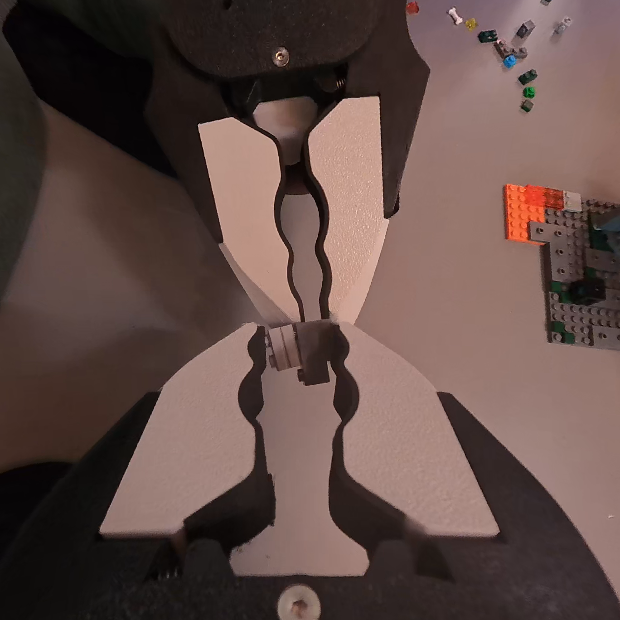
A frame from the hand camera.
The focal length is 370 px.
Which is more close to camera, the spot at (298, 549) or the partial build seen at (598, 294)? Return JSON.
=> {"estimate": "spot at (298, 549)"}
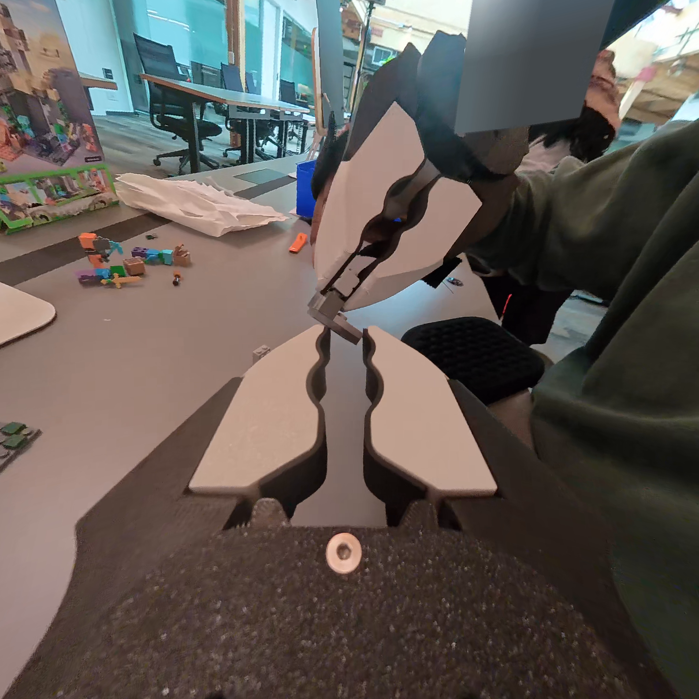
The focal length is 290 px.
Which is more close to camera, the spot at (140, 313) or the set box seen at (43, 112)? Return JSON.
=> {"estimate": "spot at (140, 313)"}
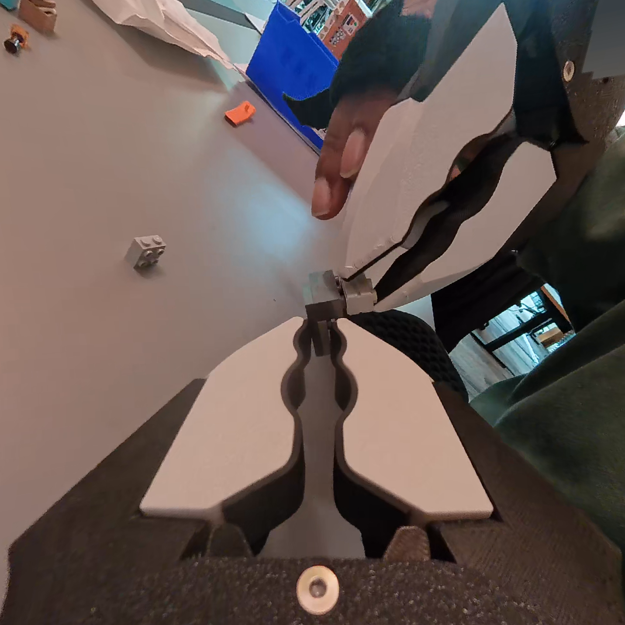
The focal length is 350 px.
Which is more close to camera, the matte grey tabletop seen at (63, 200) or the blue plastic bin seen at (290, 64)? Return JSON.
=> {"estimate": "matte grey tabletop"}
